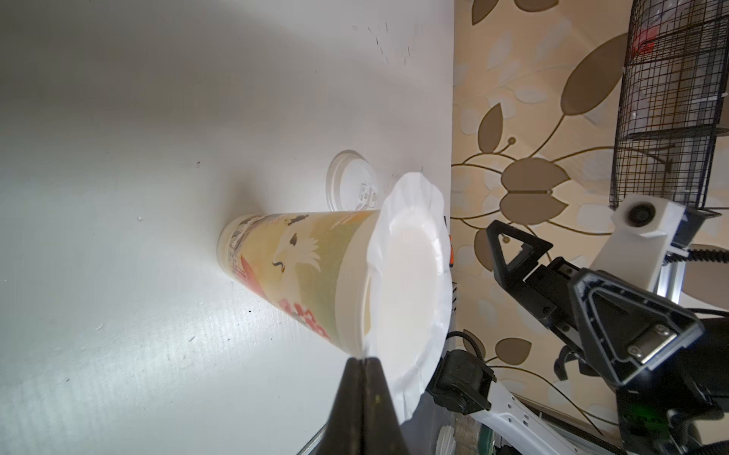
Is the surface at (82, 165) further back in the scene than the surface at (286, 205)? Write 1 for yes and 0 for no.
0
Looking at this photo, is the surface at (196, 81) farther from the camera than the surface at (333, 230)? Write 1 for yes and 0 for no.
1
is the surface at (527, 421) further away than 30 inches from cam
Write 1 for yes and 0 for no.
0
